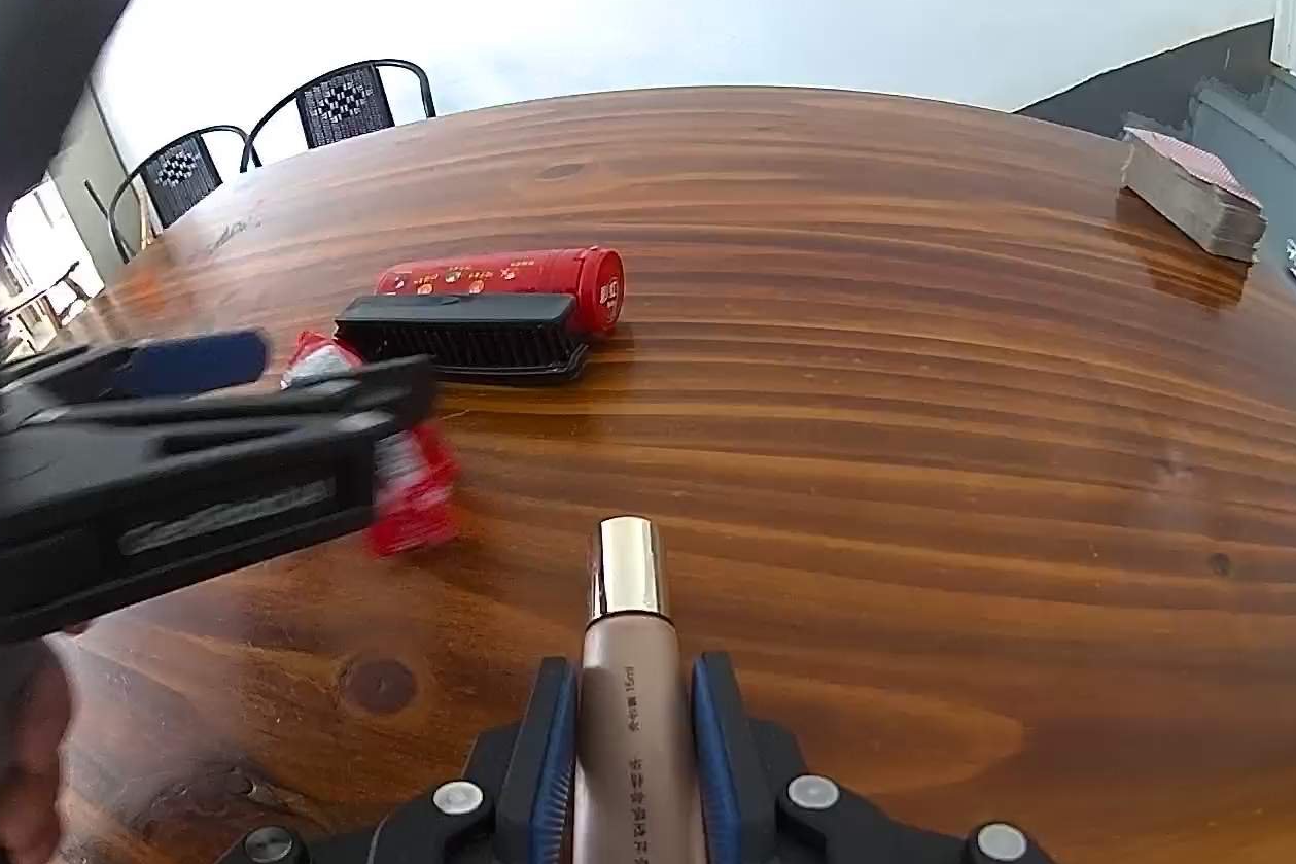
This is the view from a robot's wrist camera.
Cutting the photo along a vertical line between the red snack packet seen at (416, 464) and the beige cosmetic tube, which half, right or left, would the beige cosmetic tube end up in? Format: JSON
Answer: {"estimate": "right"}
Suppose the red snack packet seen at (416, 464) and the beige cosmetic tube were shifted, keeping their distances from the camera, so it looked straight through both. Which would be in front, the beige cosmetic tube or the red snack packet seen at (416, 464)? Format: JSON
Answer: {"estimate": "the beige cosmetic tube"}
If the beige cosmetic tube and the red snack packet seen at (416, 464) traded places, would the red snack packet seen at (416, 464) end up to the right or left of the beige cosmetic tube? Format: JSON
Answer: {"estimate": "right"}
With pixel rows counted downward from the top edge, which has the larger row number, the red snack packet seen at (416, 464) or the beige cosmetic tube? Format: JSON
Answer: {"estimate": "the beige cosmetic tube"}
